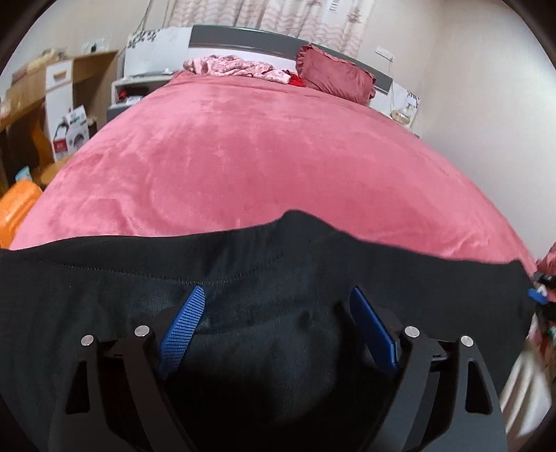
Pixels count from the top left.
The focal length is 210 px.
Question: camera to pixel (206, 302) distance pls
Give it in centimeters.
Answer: 11 cm

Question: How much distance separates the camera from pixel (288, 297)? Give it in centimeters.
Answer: 12 cm

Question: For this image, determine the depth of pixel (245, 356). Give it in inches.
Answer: 4 in

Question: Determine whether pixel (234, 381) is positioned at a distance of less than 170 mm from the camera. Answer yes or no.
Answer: yes

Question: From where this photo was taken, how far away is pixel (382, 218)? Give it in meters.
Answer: 0.23 m

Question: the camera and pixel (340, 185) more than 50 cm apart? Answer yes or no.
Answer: no

